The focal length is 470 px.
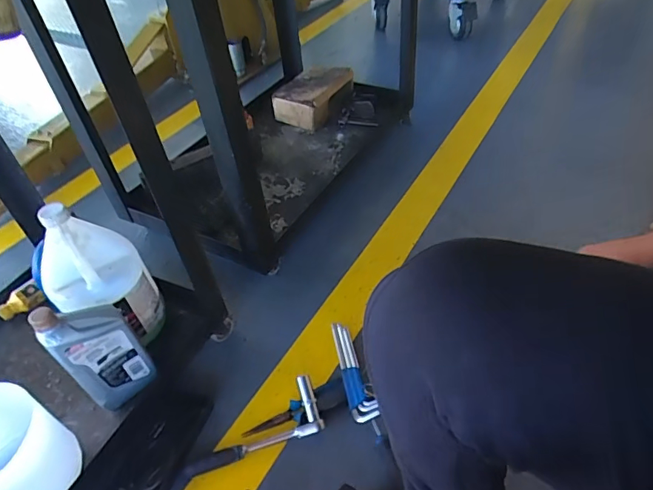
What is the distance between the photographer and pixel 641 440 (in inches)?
13.55

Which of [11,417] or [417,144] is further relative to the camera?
[417,144]

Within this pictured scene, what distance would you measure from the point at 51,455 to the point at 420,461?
0.567m

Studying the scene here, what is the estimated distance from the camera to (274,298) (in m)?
1.082

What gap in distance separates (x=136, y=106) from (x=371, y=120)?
0.922 metres

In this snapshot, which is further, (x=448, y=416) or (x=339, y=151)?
(x=339, y=151)

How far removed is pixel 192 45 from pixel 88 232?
0.336 meters

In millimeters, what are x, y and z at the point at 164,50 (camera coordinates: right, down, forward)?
(-652, -786, 1896)

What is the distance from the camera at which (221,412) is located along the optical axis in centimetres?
87.9

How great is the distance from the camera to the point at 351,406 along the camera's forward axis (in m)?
0.829

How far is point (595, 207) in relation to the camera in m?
1.861

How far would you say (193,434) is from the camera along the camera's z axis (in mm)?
850

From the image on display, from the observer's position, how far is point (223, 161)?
2.700 feet

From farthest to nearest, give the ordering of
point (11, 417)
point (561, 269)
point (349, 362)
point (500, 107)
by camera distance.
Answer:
point (500, 107) > point (349, 362) > point (11, 417) > point (561, 269)

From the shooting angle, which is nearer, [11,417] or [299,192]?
[11,417]

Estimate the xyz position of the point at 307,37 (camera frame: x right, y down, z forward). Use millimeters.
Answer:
(-86, -954, 2146)

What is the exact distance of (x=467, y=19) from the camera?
178.8cm

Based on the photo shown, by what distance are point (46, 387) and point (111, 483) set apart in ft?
0.744

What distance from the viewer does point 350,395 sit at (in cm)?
83.9

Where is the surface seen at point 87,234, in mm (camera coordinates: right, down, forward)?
(-382, -17, 754)

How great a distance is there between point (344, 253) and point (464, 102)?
3.329 feet

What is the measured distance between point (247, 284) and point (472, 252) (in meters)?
0.750

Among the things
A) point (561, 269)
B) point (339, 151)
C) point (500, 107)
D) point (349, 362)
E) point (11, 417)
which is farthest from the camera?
point (500, 107)
